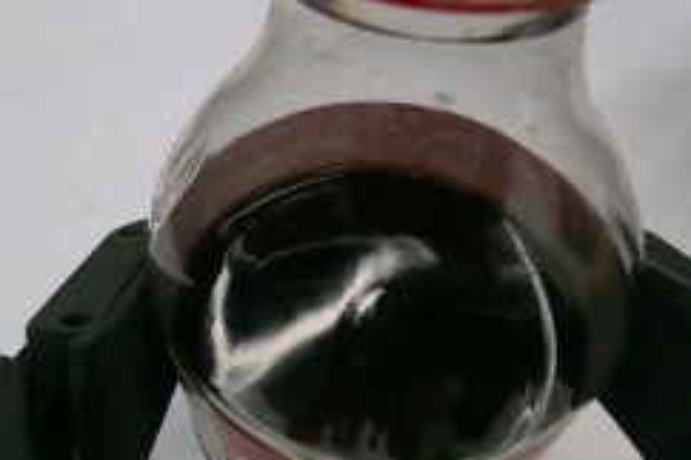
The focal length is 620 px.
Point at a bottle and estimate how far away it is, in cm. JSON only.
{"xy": [395, 232], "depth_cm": 6.7}
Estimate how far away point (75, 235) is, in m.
0.238
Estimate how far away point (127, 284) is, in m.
0.085
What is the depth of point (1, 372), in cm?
7.2
